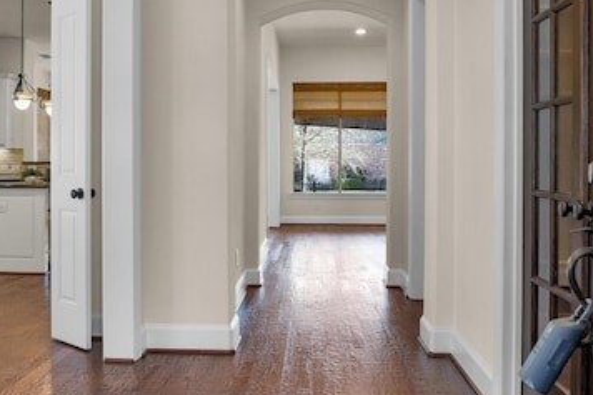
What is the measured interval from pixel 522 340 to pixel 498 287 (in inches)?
9.0

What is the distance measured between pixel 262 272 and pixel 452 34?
3.39 meters

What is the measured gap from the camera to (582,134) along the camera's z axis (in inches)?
79.2

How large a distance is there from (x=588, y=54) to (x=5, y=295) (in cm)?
467

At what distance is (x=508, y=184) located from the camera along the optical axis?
8.53ft

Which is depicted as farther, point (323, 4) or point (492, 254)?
point (323, 4)

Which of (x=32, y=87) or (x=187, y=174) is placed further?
(x=32, y=87)

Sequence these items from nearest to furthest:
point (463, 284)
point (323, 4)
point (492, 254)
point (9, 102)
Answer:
1. point (492, 254)
2. point (463, 284)
3. point (323, 4)
4. point (9, 102)

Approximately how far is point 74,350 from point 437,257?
2164 mm

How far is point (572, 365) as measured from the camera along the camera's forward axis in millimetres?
2104

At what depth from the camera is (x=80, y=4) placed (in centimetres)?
351

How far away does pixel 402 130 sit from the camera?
532 centimetres

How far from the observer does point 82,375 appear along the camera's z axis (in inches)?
122

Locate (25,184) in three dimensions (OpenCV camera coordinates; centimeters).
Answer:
(-268, -13, 598)

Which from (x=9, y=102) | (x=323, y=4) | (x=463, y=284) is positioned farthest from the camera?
(x=9, y=102)

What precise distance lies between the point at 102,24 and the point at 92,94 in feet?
1.53

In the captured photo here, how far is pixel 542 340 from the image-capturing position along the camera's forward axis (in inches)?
37.9

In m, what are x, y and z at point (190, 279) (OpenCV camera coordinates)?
(-0.61, 0.47, 3.52)

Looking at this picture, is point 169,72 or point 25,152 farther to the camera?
point 25,152

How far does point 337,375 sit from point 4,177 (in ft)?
24.0

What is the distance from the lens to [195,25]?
346 cm

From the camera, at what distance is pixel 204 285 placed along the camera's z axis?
11.6ft

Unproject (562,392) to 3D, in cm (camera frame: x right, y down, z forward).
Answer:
(92, 68, 222)
